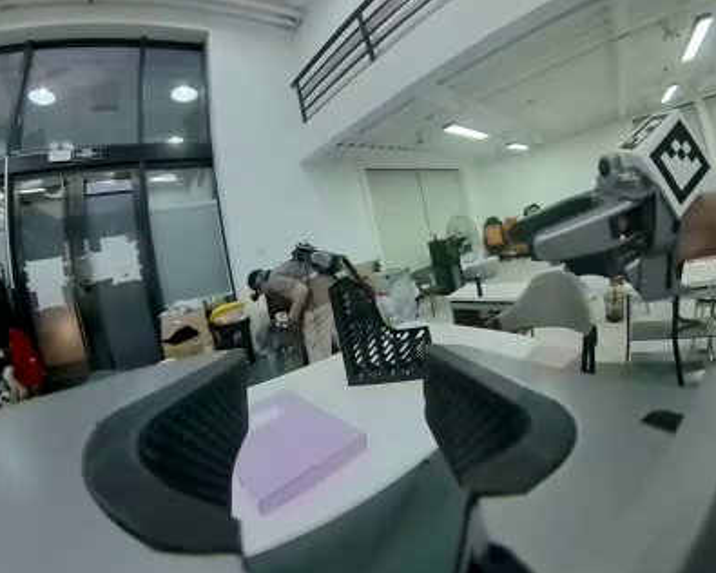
The nearer to the camera, of the file holder seen at (374, 336) and the spot at pixel (249, 187), is the file holder seen at (374, 336).
Of the two, the spot at pixel (240, 220) and the folder seen at (298, 452), the farther is the spot at pixel (240, 220).
A straight line from the folder seen at (298, 452) to the file holder seen at (374, 336) would be 0.4 m long.
In this image, the depth of the spot at pixel (397, 300) is roughly 4.1 m.
